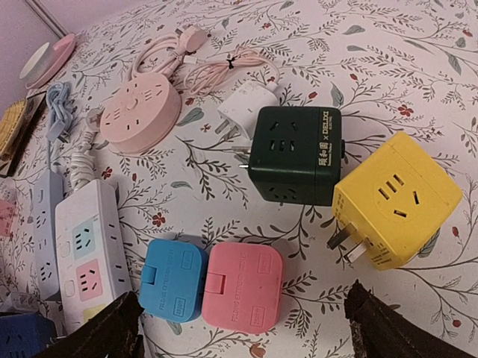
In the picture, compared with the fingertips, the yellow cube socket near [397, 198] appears higher.
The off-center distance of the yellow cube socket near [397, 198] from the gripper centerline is 83 millimeters right.
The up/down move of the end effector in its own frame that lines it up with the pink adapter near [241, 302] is 59 millimeters down.
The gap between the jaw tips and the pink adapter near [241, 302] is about 76 millimeters.
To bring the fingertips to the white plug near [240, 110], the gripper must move 1 millimeter left, 48 millimeters up and 157 millimeters forward.
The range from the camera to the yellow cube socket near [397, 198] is 118 millimeters.
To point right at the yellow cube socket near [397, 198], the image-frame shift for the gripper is up.
